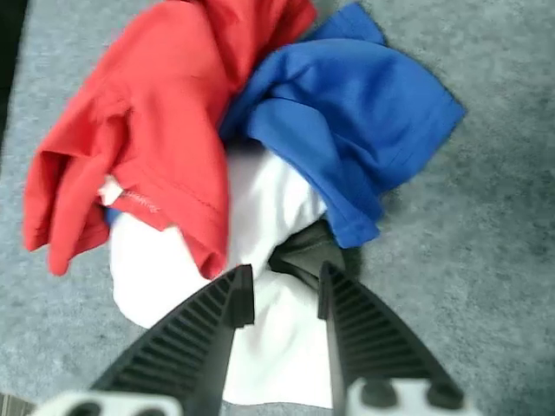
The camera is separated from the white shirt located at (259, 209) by 21.6cm.
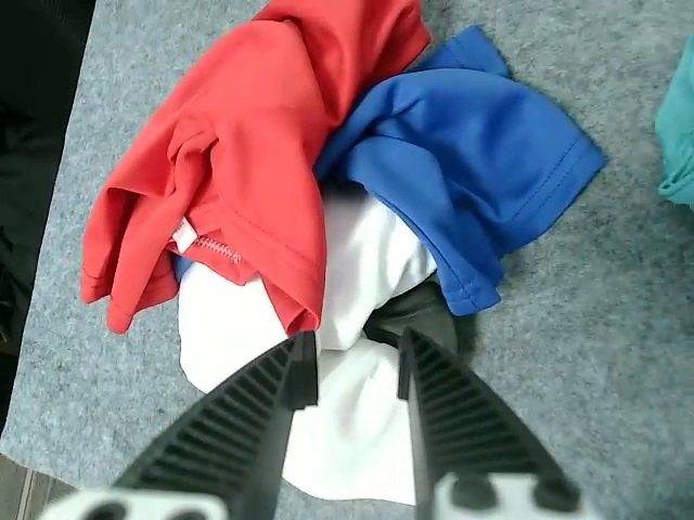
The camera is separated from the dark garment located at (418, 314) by 25.7cm.
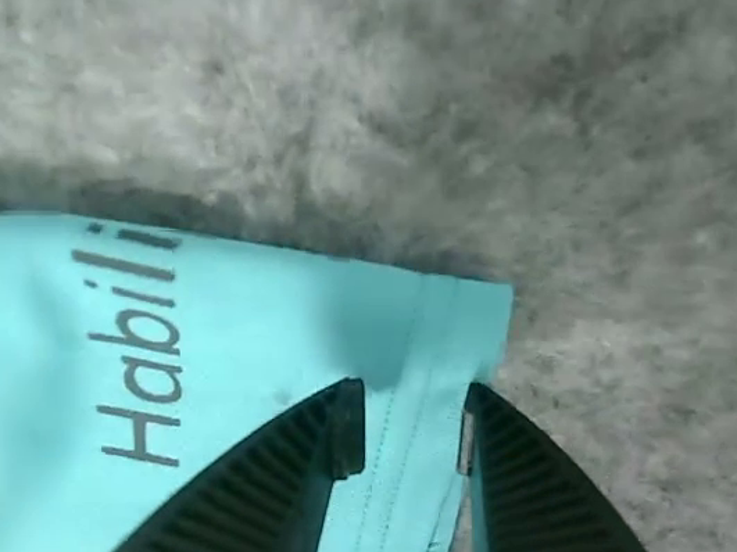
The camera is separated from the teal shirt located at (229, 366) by 13.2cm.
